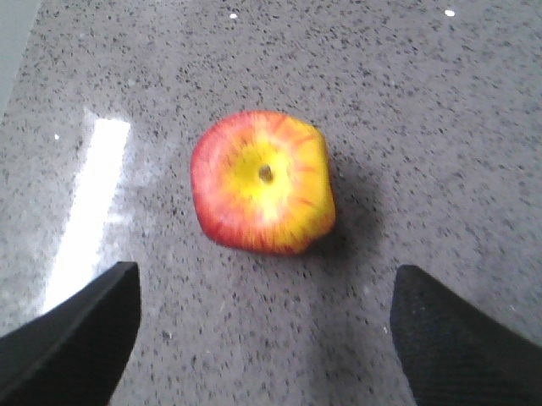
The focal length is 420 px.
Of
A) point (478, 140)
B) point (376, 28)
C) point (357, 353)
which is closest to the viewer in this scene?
point (357, 353)

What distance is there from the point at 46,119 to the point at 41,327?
21.6 cm

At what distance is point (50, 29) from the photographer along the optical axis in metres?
0.278

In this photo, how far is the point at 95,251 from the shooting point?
9.53 inches

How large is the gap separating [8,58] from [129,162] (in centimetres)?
10.8

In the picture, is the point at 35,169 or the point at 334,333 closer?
the point at 334,333

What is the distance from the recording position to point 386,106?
25.8 centimetres

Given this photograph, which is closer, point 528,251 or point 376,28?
point 528,251

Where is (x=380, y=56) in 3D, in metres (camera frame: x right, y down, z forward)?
(0.069, -0.085, 0.266)

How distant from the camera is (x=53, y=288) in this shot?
0.781ft

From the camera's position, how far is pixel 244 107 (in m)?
0.261

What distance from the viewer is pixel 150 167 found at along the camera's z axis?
0.829 ft

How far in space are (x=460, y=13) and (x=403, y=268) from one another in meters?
0.226

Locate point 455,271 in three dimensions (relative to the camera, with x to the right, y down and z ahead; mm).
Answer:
(102, 45, 234)

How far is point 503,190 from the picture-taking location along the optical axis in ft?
0.798

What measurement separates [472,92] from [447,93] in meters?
0.015

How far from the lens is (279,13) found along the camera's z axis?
0.276 m

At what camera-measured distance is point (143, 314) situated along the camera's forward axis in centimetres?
23.2

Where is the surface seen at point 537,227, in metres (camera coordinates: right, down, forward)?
(0.150, 0.021, 0.238)

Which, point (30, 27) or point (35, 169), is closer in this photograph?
point (35, 169)

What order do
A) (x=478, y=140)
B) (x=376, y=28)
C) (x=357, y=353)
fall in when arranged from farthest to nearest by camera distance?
1. (x=376, y=28)
2. (x=478, y=140)
3. (x=357, y=353)

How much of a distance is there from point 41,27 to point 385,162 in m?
0.240

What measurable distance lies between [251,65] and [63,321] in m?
0.214
